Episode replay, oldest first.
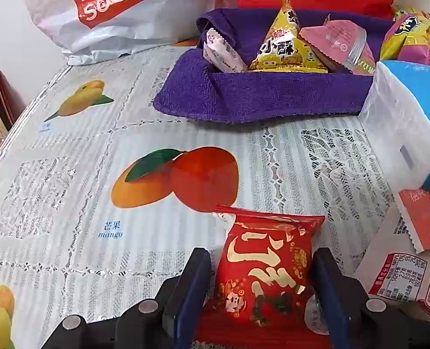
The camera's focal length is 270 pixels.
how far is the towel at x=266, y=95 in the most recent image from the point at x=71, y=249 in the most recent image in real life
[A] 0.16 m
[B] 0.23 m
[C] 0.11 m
A

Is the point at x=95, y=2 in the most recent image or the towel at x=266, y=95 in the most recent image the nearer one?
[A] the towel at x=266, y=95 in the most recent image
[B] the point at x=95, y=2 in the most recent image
A

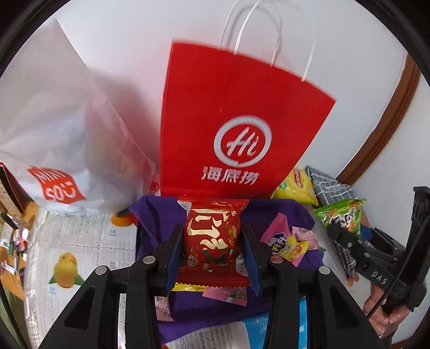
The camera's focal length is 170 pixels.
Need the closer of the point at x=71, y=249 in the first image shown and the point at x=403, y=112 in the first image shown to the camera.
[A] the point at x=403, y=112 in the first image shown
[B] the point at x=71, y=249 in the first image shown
A

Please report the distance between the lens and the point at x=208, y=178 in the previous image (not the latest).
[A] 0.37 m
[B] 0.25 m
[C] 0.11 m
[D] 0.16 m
D

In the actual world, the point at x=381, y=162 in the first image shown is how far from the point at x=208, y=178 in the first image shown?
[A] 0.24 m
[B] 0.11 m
B

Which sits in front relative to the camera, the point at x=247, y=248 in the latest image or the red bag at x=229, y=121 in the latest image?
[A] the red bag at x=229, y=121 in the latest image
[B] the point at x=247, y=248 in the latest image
B

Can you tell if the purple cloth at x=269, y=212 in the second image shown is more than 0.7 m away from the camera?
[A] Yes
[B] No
B

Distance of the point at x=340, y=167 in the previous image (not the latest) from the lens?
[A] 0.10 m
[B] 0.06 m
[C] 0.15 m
C

